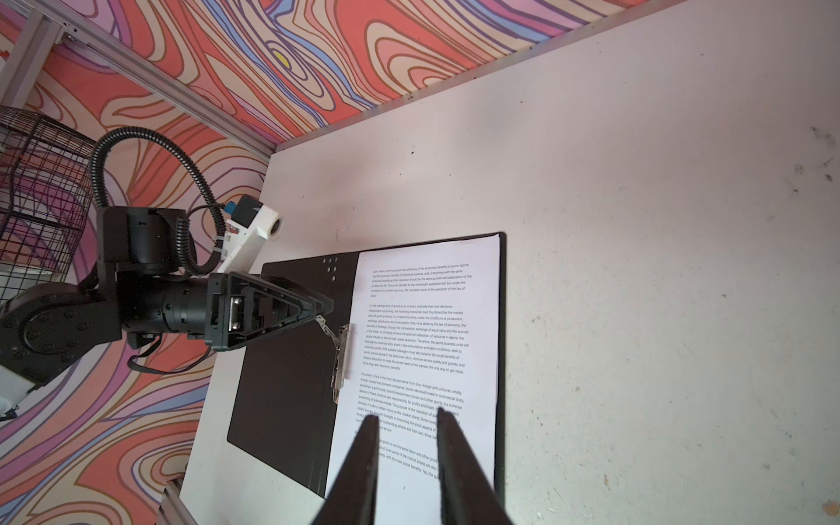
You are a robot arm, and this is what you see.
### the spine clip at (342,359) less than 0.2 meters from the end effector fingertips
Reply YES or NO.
NO.

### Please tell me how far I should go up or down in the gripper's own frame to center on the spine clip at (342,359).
0.207 meters down.

